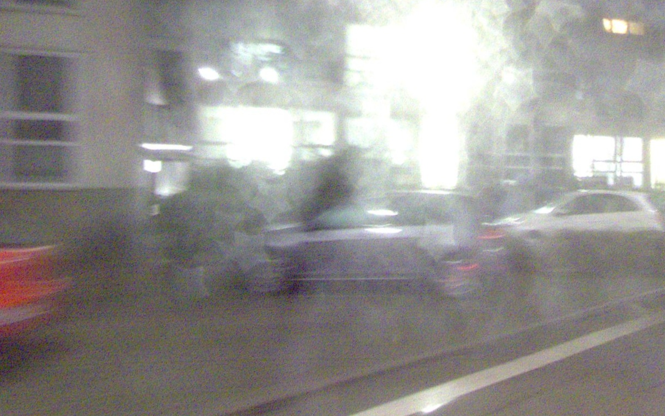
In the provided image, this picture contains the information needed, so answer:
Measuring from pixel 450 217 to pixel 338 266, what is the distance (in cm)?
169

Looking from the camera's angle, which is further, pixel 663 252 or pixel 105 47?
pixel 105 47

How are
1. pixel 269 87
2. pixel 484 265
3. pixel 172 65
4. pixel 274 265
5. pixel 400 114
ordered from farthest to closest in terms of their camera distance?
pixel 172 65
pixel 400 114
pixel 269 87
pixel 274 265
pixel 484 265

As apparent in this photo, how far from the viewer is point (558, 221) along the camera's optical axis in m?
11.8

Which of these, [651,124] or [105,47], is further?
[651,124]

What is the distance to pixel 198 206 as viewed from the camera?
1139cm

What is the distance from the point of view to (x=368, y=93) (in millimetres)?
22077

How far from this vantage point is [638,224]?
11506mm

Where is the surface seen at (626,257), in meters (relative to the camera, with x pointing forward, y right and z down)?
(9.37, 5.20, 0.85)

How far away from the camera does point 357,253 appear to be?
7.58 metres

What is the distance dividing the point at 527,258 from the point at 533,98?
1562cm

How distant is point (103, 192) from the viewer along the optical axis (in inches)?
534

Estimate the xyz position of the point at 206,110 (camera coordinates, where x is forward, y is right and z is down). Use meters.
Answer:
(22.45, -5.12, -3.86)

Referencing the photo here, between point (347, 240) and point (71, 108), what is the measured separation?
794 cm

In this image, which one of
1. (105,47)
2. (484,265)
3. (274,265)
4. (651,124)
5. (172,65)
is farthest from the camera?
(651,124)

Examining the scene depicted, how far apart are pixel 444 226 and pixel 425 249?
0.40 m

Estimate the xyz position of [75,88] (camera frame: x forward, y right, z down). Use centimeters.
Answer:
(1226, -561, -255)

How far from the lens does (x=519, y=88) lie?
2386cm

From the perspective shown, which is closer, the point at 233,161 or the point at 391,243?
the point at 391,243

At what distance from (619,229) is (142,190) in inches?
585

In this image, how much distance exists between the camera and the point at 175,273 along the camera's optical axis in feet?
31.4

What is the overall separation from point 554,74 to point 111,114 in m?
19.0

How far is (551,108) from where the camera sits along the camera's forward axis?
77.3 feet
